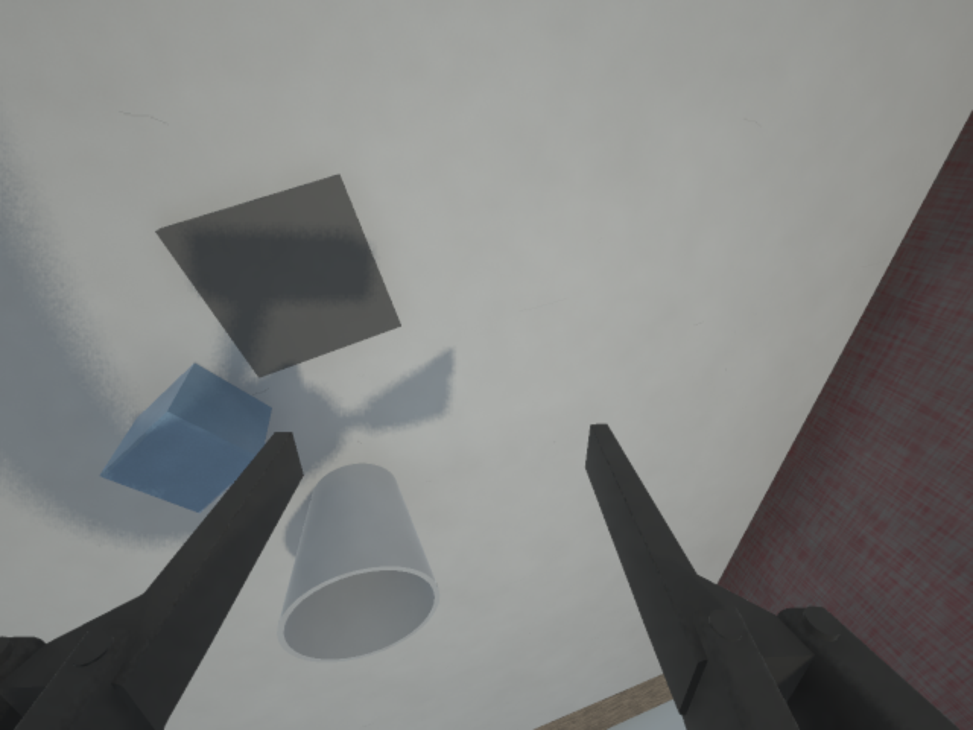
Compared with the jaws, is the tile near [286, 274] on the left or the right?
left
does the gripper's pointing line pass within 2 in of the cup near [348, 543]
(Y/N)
N.
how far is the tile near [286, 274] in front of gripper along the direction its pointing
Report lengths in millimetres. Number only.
100
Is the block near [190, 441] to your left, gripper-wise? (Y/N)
Y.
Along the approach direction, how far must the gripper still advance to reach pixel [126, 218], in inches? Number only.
3.5
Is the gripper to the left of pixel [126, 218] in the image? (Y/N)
N.
